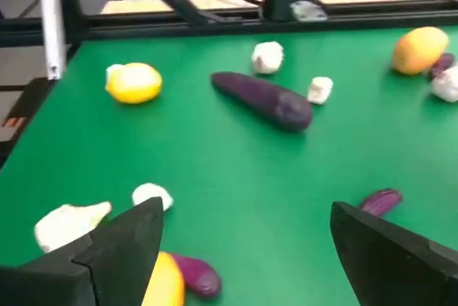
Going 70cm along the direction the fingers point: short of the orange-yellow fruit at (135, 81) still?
Nope

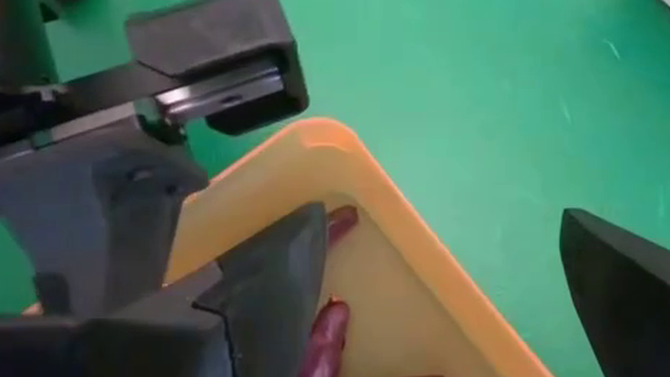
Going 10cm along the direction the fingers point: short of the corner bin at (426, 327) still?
Nope

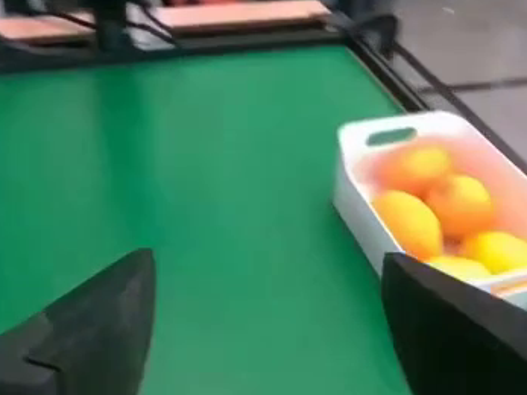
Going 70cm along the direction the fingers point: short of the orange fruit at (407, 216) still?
Nope

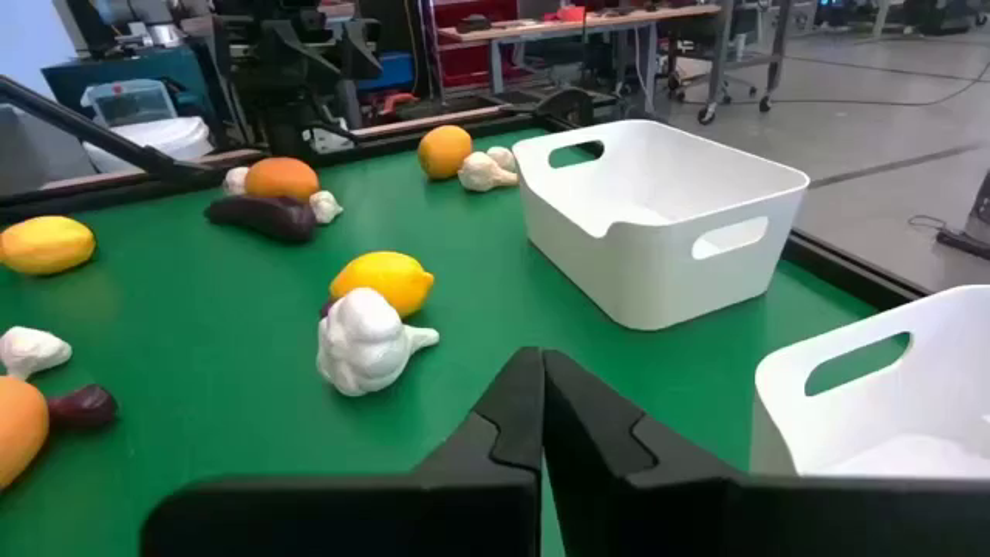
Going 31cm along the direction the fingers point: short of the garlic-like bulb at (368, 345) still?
Nope

